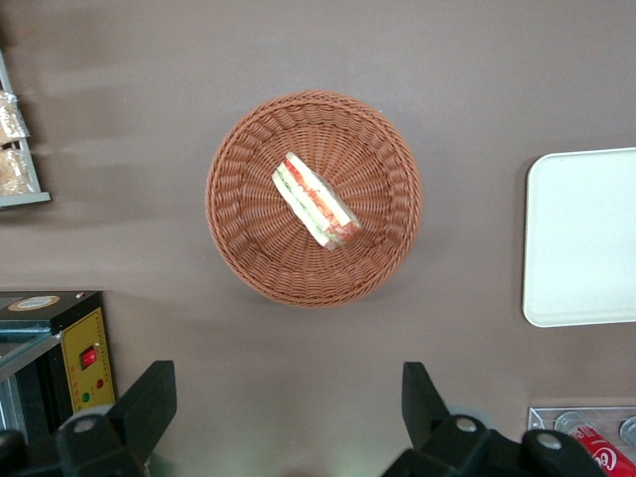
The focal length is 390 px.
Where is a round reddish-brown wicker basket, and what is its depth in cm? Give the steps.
Location: (242, 242)
Opposite edges: (225, 262), (401, 137)
Size in pixels = sqrt((401 - 225)^2 + (262 - 137)^2) = 216 px
True size: about 29.3 cm
Distance = focal length * true size / size in pixels = 390 * 29.3 / 216 = 52.9 cm
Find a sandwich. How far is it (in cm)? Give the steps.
Location: (317, 201)
Opposite edges: (296, 215), (328, 187)
Size in pixels = sqrt((328 - 296)^2 + (215 - 187)^2) = 43 px
True size: about 5.3 cm
Distance = focal length * true size / size in pixels = 390 * 5.3 / 43 = 48.1 cm
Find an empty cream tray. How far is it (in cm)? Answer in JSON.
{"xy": [581, 238], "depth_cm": 57.7}
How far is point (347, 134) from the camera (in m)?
0.543
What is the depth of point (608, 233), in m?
0.574
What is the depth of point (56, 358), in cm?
50.4
